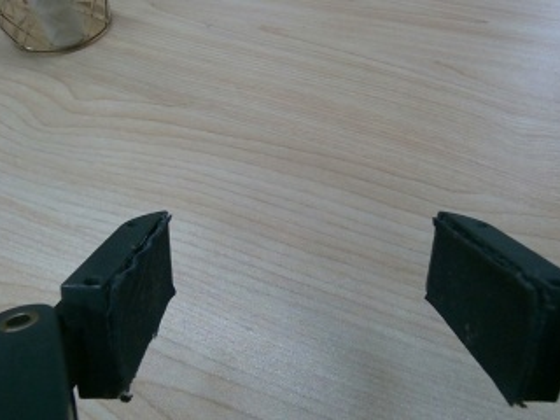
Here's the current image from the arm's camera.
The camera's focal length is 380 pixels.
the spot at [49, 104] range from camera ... 216 mm
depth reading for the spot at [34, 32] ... 231 mm
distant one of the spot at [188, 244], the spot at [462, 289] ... The spot at [188, 244]
